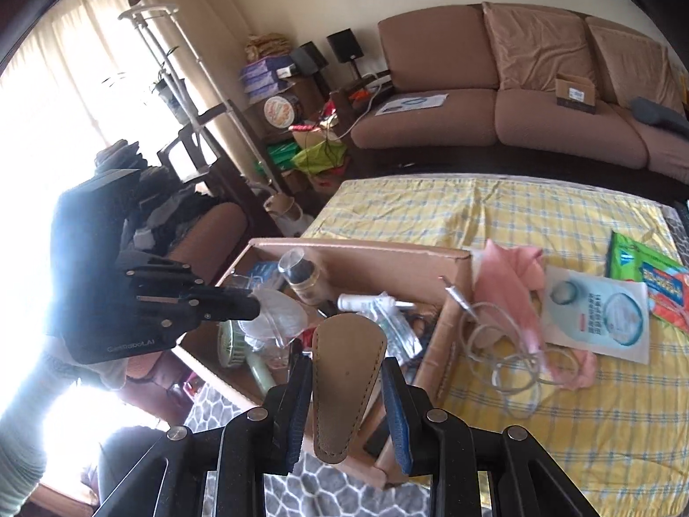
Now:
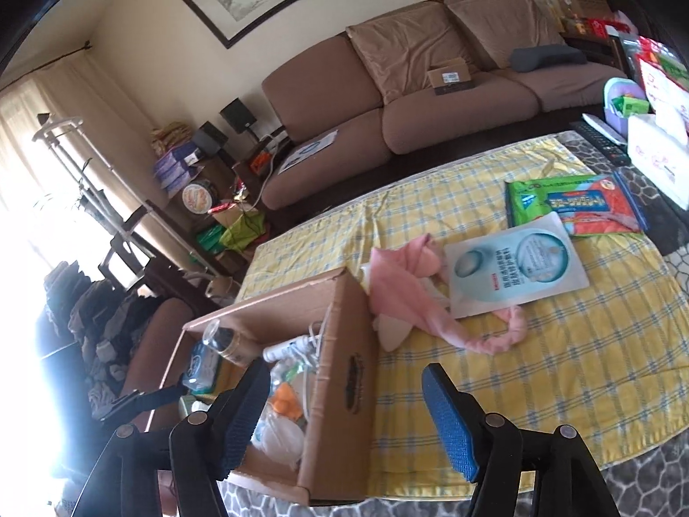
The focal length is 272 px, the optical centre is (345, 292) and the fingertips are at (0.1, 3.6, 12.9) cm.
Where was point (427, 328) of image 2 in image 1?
[517, 340]
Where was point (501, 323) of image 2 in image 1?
[574, 362]
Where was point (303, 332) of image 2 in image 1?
[389, 292]
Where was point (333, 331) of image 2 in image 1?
[450, 317]
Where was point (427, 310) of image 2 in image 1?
[526, 324]
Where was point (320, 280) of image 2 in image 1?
[439, 254]
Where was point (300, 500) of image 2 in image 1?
[375, 481]
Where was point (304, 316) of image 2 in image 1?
[399, 278]
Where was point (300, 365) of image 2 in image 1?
[381, 325]
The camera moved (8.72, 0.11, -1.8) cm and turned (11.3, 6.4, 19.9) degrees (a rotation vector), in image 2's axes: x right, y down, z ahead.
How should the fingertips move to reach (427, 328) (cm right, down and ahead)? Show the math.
In image 1: (517, 340)
Lens distortion: too large to triangulate
Depth by eye ≈ 28.7 cm
Right of the camera ≈ 9.0 cm
Down from the camera ≈ 4.0 cm
From the fingertips = (right, down, depth) − fingertips = (9.0, 4.0, 28.7) − (0.1, 3.6, 12.9) = (8.9, 0.4, 15.8) cm
If I closed now, would that point be between the fingertips? no
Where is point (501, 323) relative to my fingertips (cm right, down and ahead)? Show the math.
In image 1: (574, 362)
Lens distortion: too large to triangulate
Depth by eye ≈ 25.4 cm
Right of the camera ≈ 16.5 cm
Down from the camera ≈ 3.4 cm
From the fingertips = (right, down, depth) − fingertips = (16.5, 3.4, 25.4) − (0.1, 3.6, 12.9) = (16.4, -0.2, 12.5) cm
If I closed now, would that point be between the fingertips? no
